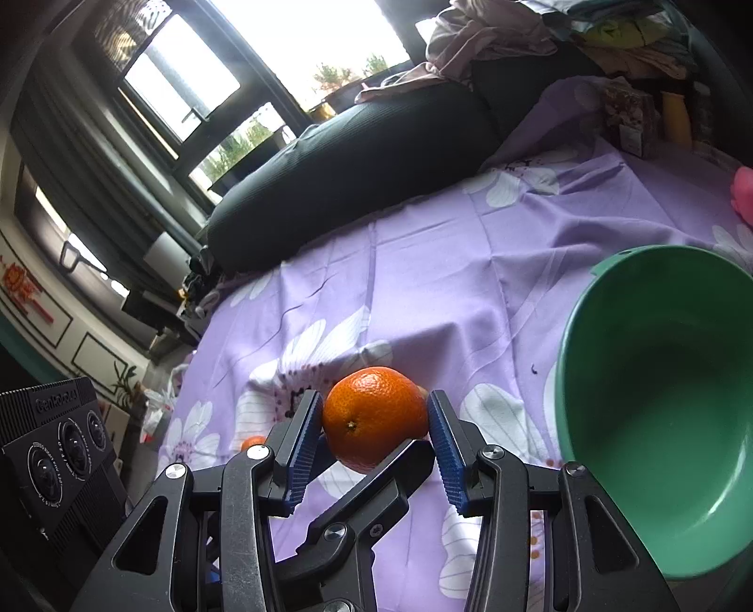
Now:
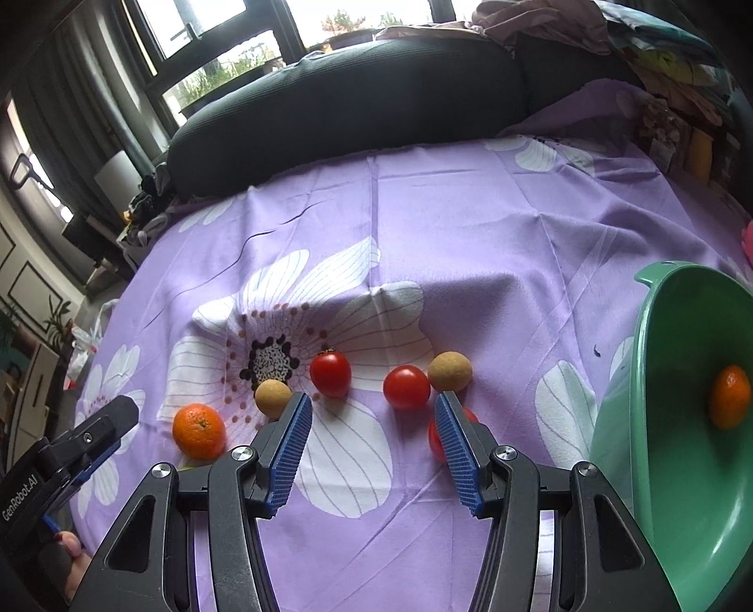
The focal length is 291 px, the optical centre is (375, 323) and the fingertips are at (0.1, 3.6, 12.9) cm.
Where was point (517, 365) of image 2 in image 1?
[453, 392]
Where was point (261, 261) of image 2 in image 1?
[294, 332]
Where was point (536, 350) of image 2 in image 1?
[464, 379]
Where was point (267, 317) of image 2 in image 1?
[298, 374]
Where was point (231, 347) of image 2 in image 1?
[278, 396]
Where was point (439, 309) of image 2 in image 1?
[403, 357]
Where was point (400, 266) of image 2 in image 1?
[380, 328]
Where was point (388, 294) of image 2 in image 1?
[369, 351]
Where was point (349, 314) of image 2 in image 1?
[348, 367]
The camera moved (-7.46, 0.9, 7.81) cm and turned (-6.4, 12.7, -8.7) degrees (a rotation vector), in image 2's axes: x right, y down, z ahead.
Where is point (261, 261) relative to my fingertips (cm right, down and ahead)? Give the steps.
Match in image 1: (294, 332)
Lens distortion: too large to triangulate
Depth by eye ≈ 26.4 cm
Right of the camera ≈ -11.1 cm
Down from the camera ≈ -6.0 cm
Offset = (right, down, depth) - fingertips = (-11.1, -6.0, 26.4) - (0.1, 3.6, 12.9) = (-11.2, -9.6, 13.5) cm
Between the fingers? no
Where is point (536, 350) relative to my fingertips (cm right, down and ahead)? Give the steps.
Match in image 1: (464, 379)
Lens distortion: too large to triangulate
Depth by eye ≈ 14.0 cm
Right of the camera ≈ 8.7 cm
Down from the camera ≈ 1.5 cm
Offset = (right, down, depth) - fingertips = (8.7, 1.5, 14.0) - (0.1, 3.6, 12.9) = (8.6, -2.1, 1.1) cm
Between the fingers? no
